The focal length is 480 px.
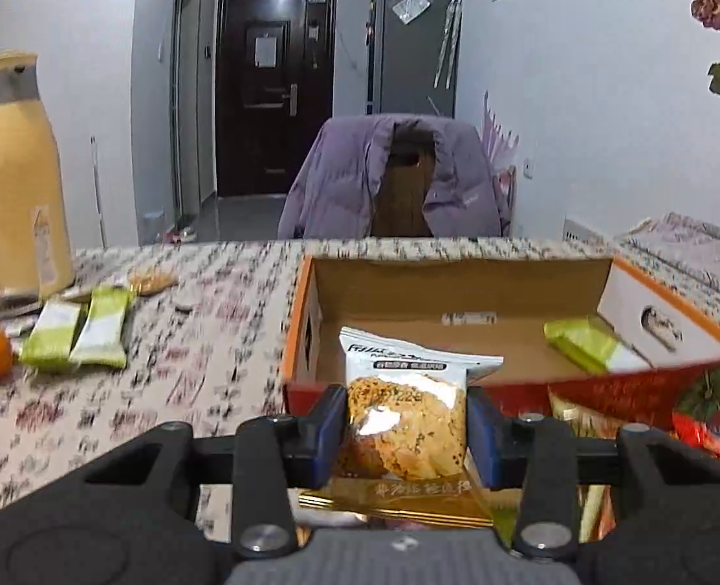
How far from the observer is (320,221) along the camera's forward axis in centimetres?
127.1

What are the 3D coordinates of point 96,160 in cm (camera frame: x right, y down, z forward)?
(-155.2, -74.2, 244.4)

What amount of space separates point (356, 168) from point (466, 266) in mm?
847

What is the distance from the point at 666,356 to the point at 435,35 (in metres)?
3.007

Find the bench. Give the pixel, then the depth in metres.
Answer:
(204,363), 0.409 metres

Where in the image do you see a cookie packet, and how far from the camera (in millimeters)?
(409, 417), 131 millimeters

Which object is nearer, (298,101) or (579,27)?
(579,27)

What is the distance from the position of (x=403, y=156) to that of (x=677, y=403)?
1119mm

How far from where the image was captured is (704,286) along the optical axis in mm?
582

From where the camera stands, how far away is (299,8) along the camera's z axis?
13.570 feet

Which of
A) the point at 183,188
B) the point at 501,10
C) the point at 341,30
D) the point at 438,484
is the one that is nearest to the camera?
the point at 438,484

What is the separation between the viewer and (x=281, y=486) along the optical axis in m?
0.076

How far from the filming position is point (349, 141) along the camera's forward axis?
1260mm

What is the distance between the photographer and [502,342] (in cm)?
44.7

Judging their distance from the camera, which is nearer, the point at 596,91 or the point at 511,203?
the point at 596,91

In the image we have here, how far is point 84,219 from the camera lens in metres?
2.550

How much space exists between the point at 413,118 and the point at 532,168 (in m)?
0.917

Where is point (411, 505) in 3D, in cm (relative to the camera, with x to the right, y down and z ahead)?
(1.3, 5.7, 12.1)

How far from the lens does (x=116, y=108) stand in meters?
2.359
